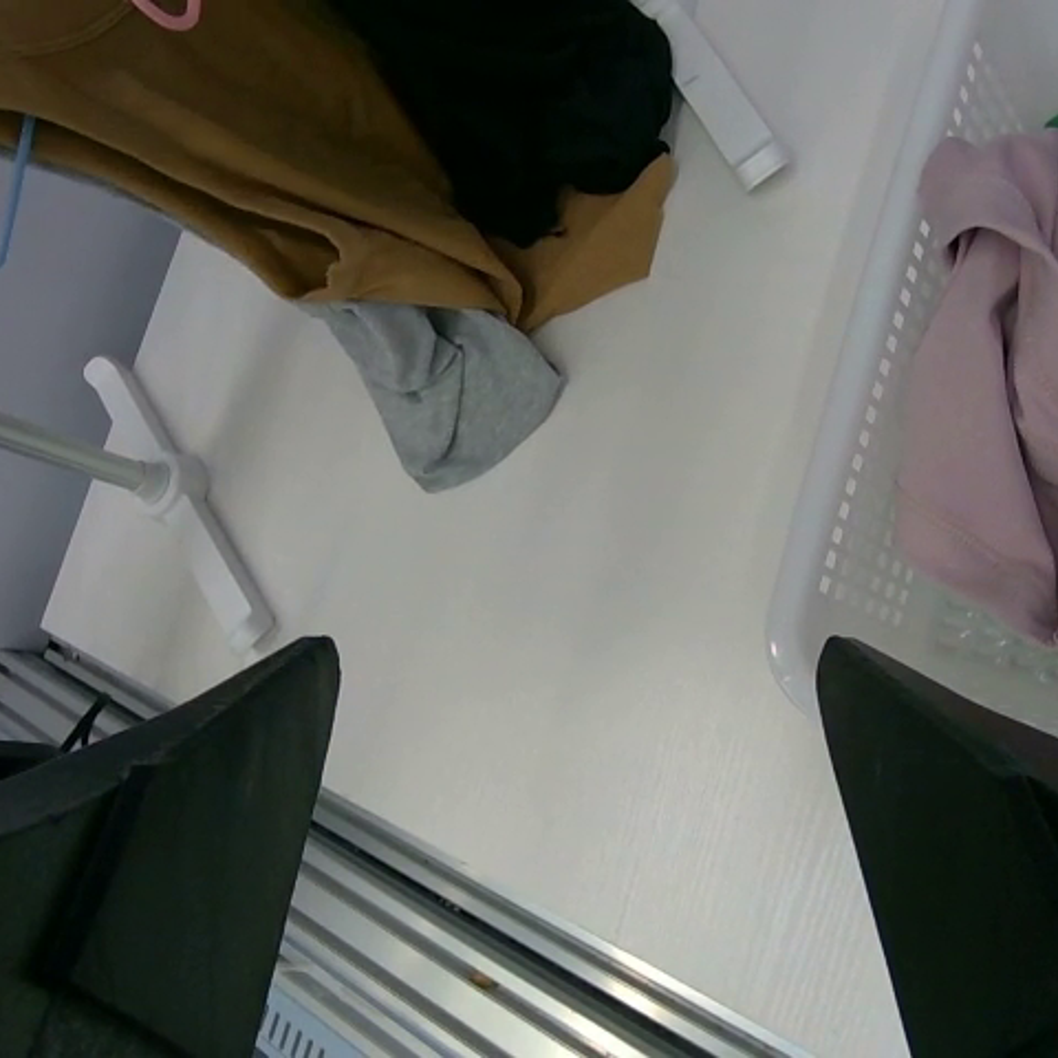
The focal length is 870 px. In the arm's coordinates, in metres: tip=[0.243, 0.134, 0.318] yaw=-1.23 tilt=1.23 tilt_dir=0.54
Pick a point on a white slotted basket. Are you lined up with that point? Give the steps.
White slotted basket: pixel (1010, 65)
Where the gripper would land if lowered vertically: (906, 747)
Offset right in the picture ≈ 0.092 m
Offset up in the picture ≈ 0.288 m
Picture right, in the arm's axes = (cos(yaw), sin(yaw)) = (cos(-1.23), sin(-1.23)) = (0.334, -0.942)
Picture up, in the arm's axes = (-sin(yaw), cos(yaw)) = (0.942, 0.334)
Move = offset right * picture right + offset up * picture up = 0.092 * (0.334, -0.942) + 0.288 * (0.942, 0.334) = (0.302, 0.010) m
Target = tip + move = (0.243, 0.134) + (0.302, 0.010) = (0.545, 0.144) m
Length of the move = sqrt(0.302^2 + 0.010^2) = 0.302 m
Lined up (within 0.02 m)? 0.302 >= 0.02, so no
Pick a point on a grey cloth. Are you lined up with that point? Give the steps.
Grey cloth: pixel (461, 386)
Where the gripper would land if lowered vertically: (906, 747)
Offset right in the picture ≈ -0.245 m
Offset up in the picture ≈ 0.237 m
Picture right, in the arm's axes = (cos(yaw), sin(yaw)) = (cos(-1.23), sin(-1.23)) = (0.334, -0.942)
Picture up, in the arm's axes = (-sin(yaw), cos(yaw)) = (0.942, 0.334)
Move = offset right * picture right + offset up * picture up = -0.245 * (0.334, -0.942) + 0.237 * (0.942, 0.334) = (0.141, 0.310) m
Target = tip + move = (0.243, 0.134) + (0.141, 0.310) = (0.384, 0.444) m
Length of the move = sqrt(0.141^2 + 0.310^2) = 0.341 m
Lined up (within 0.02 m)? 0.341 >= 0.02, so no
